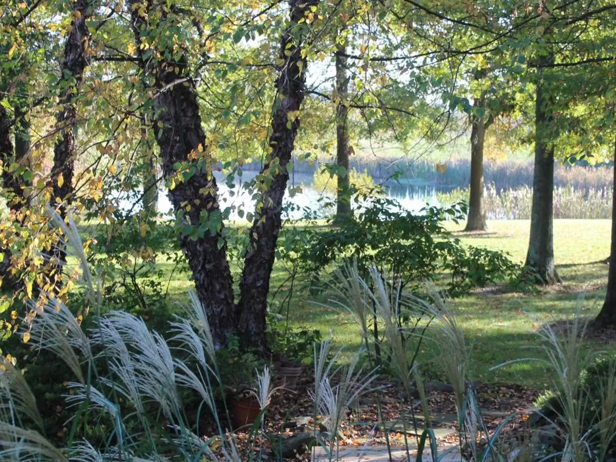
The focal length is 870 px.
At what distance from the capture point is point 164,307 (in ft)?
25.3

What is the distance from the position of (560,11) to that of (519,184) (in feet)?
111

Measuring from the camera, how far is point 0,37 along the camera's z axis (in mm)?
6342

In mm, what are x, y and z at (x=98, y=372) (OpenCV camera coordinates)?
(-1573, 1063, 6511)

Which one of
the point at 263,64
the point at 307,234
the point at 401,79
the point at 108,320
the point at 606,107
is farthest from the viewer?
the point at 606,107

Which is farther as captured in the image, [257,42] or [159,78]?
[257,42]

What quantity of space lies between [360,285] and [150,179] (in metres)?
3.69

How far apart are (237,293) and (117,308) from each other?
4623mm

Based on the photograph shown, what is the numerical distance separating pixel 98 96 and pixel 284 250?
300 centimetres

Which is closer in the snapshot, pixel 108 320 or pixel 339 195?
pixel 108 320

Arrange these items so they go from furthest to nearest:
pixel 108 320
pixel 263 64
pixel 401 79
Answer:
pixel 401 79
pixel 263 64
pixel 108 320

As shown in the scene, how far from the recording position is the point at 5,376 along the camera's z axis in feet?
8.53

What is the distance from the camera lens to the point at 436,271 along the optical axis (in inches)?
366

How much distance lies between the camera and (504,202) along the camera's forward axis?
3183cm

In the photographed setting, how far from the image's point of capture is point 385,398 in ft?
24.5

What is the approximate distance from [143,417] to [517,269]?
6.48 metres

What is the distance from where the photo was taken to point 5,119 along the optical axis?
782 centimetres

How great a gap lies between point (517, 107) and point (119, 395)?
11280 mm

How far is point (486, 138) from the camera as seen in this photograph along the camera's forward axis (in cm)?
2222

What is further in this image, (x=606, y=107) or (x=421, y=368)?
(x=606, y=107)

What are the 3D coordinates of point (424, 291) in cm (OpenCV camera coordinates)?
(37, 19, 274)

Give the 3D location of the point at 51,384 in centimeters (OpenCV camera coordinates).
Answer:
(-193, 116, 652)

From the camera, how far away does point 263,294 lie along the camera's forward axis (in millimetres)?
7258
